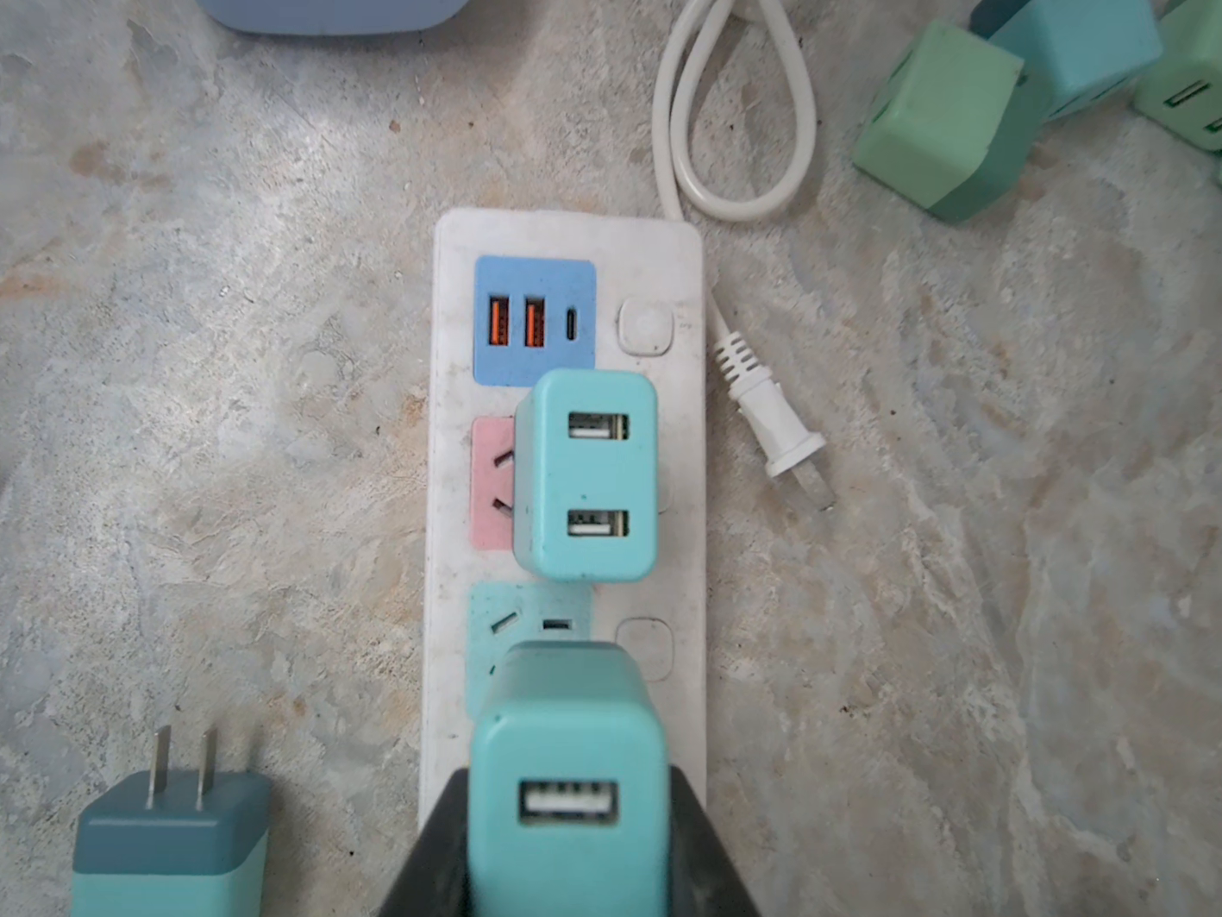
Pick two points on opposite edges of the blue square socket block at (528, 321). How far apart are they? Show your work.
Physical size: about 3.6 cm
Opposite edges: (474, 320), (596, 323)
Size in pixels = sqrt((596 - 474)^2 + (323 - 320)^2) = 122 px
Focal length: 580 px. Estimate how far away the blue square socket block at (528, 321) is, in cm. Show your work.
Distance = focal length * physical size / size in pixels = 580 * 3.6 / 122 = 17.1 cm
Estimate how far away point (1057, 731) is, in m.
0.215
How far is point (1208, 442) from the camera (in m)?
0.228
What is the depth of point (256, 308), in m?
0.193
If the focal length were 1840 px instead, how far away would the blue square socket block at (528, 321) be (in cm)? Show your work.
Distance = focal length * physical size / size in pixels = 1840 * 3.6 / 122 = 54.3 cm
